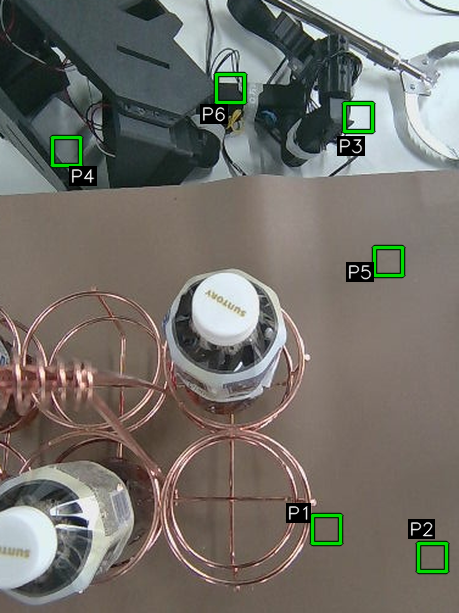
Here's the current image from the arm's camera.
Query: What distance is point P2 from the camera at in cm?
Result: 44.3
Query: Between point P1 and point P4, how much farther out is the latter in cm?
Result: 16.8
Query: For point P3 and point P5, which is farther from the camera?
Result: point P3
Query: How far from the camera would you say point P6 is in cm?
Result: 61.2
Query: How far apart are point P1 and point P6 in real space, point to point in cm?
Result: 44.8
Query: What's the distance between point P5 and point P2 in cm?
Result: 24.8
